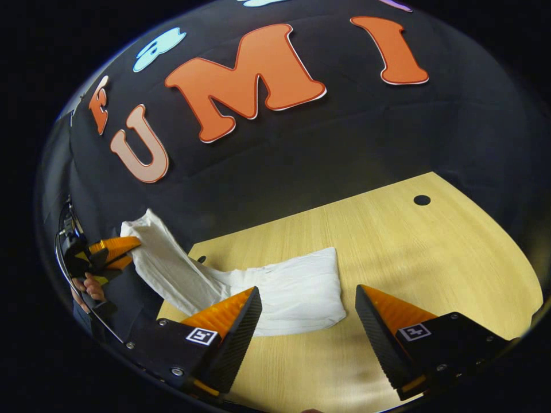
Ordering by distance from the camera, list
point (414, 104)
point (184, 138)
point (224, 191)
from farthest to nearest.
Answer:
point (224, 191), point (184, 138), point (414, 104)

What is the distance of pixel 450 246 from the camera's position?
0.26 meters

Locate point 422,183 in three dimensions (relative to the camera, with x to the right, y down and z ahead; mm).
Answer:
(478, -93, 460)

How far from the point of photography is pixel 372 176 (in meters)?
0.52

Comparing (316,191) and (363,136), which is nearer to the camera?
(363,136)

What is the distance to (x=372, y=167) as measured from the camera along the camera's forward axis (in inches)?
19.56

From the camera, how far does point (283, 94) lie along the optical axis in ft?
1.20

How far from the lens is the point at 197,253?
780 millimetres

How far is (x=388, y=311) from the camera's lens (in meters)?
0.08

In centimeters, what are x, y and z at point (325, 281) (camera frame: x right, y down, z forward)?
(9.7, 17.3, 33.1)

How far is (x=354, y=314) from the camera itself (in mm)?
270

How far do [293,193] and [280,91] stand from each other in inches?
14.13

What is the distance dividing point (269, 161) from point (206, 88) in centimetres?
30.3

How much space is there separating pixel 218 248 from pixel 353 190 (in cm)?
58.7

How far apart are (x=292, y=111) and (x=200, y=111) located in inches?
9.70

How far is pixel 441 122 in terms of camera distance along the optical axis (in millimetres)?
327

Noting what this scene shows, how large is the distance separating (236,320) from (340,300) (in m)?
0.27

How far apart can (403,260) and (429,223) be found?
0.460ft

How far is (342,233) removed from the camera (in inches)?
18.80

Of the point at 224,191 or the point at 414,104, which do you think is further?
the point at 224,191

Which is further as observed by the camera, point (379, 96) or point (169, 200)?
point (169, 200)

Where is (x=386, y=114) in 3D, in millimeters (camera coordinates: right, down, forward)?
(282, -285, 364)

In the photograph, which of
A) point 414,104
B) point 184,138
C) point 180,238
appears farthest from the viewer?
point 180,238
